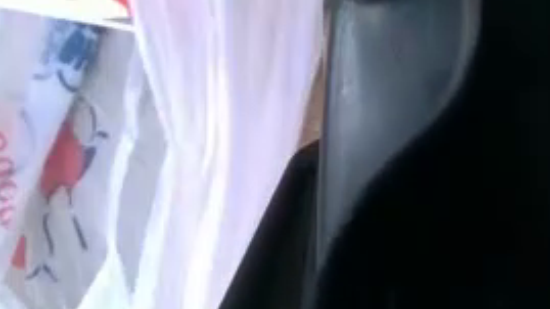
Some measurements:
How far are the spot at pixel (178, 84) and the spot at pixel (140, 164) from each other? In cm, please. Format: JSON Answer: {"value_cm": 12.8}
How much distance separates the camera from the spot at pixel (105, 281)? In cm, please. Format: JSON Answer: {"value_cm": 34.3}
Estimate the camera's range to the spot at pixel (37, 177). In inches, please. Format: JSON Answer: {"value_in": 14.4}
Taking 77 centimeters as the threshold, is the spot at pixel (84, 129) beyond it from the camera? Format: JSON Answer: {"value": false}
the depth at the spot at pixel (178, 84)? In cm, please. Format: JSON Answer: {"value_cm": 20.6}
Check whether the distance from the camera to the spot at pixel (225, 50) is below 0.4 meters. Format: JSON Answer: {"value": true}
